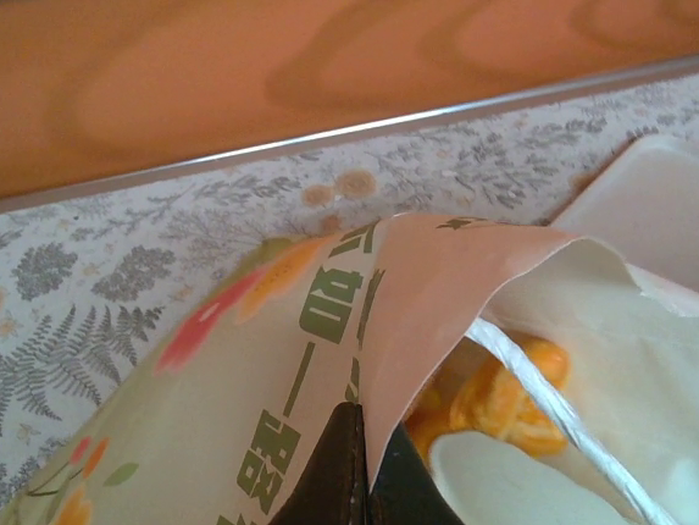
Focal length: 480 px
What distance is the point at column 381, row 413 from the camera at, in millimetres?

The camera is 82 millimetres from the point at column 381, row 413.

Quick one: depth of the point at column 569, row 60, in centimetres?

The depth is 54.4 centimetres.

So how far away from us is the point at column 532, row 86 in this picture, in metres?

About 0.560 metres.

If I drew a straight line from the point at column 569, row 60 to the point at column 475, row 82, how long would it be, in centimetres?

The distance is about 11.5 centimetres.

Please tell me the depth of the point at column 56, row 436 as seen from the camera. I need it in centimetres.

The camera is 34.9 centimetres from the point at column 56, row 436.

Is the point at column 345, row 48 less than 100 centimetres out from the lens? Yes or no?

Yes.

